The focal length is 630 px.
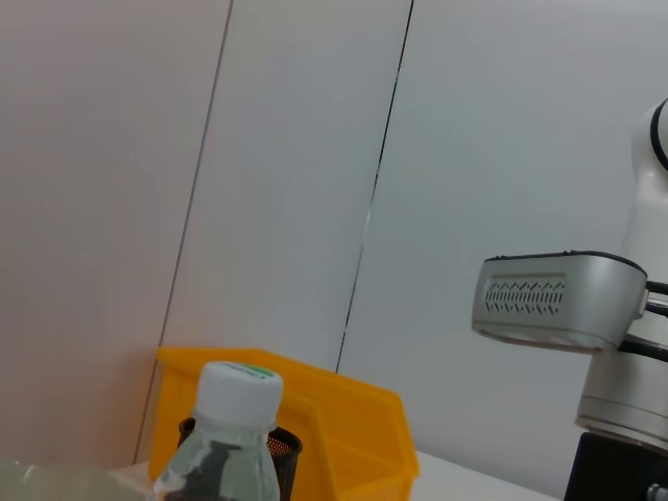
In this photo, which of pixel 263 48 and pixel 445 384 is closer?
pixel 263 48

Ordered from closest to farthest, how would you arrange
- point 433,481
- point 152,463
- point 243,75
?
point 152,463 < point 243,75 < point 433,481

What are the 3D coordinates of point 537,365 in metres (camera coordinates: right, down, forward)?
(0.281, 0.151, 0.857)

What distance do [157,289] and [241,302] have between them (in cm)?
14.2

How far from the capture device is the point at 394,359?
93.5 centimetres

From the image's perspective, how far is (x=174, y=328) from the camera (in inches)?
24.40

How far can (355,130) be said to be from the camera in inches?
35.08

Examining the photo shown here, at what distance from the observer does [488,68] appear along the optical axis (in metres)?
0.925

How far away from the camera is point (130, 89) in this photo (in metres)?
0.519

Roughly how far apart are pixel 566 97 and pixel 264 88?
0.440 metres

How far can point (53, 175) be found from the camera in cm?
46.9

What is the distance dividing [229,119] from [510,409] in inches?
21.19

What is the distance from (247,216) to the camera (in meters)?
0.698

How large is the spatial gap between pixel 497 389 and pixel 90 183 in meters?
0.610

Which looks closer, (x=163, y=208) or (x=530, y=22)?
(x=163, y=208)

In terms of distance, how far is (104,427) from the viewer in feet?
1.838

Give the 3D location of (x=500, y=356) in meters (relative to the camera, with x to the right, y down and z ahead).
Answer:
(0.238, 0.142, 0.877)

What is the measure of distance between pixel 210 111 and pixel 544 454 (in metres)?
0.607

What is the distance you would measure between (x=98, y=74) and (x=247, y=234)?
0.259 meters

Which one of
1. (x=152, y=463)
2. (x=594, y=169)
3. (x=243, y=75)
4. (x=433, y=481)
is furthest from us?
(x=594, y=169)

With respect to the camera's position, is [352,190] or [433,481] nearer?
[433,481]

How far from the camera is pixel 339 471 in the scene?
0.584 m

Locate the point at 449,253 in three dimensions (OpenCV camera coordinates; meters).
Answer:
(0.177, 0.000, 0.921)
